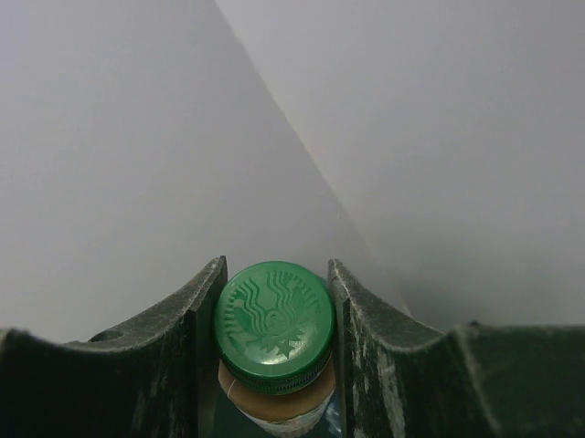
(1) Depth to the point at (x=209, y=276), please. No need to be exact.
Solution: 5 in
(2) Depth to the point at (x=519, y=230), please. No need to be exact.
Solution: 11 in
(3) Depth to the point at (x=424, y=129), please. No need to be exact.
Solution: 11 in
(4) Depth to the point at (x=446, y=86), please. No need to be exact.
Solution: 9 in
(5) Depth to the point at (x=252, y=53), please. No need to be exact.
Solution: 15 in
(6) Depth to the point at (x=282, y=156), please. No need to be exact.
Solution: 17 in
(7) How far back from the lens is the point at (x=142, y=297)? No need to be exact.
Solution: 15 in
(8) Estimate the real-world distance between the point at (x=519, y=230) and the point at (x=282, y=156). No need to be exact.
Solution: 10 in
